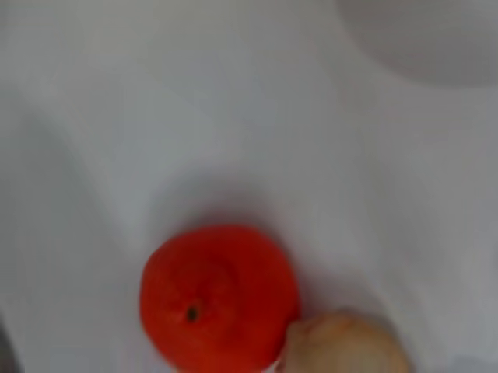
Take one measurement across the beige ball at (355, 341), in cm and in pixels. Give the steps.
True size ≈ 5.7 cm
Edge pixels: (285, 341), (398, 341)
Size in pixels = 398 - 285 = 113 px
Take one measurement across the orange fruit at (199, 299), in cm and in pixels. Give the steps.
True size ≈ 7.8 cm
Edge pixels: (140, 299), (299, 299)
Size in pixels = 299 - 140 = 159 px
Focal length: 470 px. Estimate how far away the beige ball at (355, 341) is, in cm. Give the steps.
Distance = focal length · true size / size in pixels = 470 · 5.7 / 113 = 23.7 cm
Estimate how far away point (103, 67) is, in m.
0.287
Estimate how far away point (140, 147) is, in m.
0.276
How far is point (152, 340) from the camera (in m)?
0.228
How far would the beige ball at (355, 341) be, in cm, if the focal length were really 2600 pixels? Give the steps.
Distance = focal length · true size / size in pixels = 2600 · 5.7 / 113 = 131.2 cm
